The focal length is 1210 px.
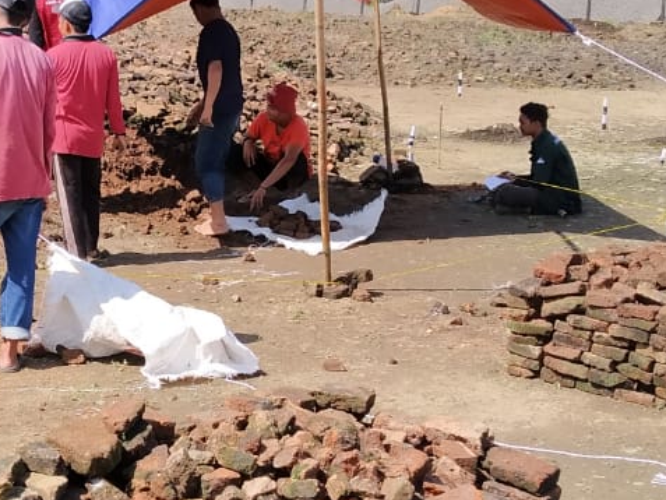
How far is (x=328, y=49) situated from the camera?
22831mm

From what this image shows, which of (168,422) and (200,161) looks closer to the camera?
(168,422)

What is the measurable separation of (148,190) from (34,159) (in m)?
3.90

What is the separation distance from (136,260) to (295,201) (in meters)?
1.77

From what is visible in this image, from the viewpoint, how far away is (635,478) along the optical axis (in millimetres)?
4959

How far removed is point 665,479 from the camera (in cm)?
496

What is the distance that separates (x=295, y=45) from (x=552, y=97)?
5.47m

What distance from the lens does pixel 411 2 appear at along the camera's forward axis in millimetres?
48765

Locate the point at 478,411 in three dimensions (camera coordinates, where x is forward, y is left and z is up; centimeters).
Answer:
(559, -63, -72)

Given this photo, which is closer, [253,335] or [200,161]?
[253,335]

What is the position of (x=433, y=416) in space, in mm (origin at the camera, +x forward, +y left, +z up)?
(5359, -417, -714)

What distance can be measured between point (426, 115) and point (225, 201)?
7653 millimetres

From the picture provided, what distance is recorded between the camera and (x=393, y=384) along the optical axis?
583 centimetres

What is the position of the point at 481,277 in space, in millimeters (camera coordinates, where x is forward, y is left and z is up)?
(7713, -891, -163)

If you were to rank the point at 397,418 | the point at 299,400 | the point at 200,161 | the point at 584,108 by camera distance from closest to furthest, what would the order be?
the point at 299,400
the point at 397,418
the point at 200,161
the point at 584,108

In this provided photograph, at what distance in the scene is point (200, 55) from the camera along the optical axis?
26.5 ft

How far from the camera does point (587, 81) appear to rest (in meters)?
20.6

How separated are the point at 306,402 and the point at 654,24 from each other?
27.5m

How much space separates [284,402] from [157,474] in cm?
81

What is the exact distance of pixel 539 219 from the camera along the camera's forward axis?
9.30m

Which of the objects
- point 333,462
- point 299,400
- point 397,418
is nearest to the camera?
point 333,462

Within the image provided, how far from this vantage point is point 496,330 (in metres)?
6.71

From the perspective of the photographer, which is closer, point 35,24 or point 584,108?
point 35,24
